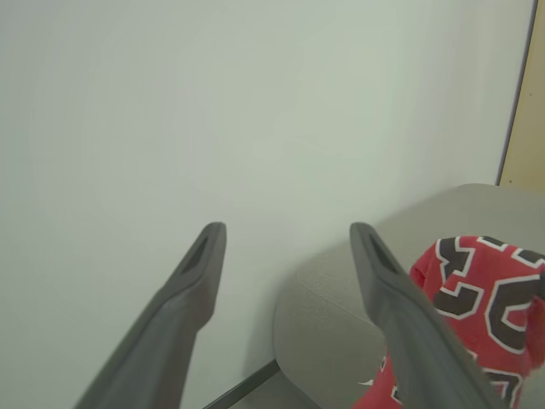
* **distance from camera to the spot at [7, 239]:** 38.2 centimetres
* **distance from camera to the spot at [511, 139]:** 156.0 centimetres
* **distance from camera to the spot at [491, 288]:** 18.3 centimetres
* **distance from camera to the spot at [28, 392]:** 44.5 centimetres
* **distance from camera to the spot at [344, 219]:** 79.8 centimetres
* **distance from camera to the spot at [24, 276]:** 40.4 centimetres
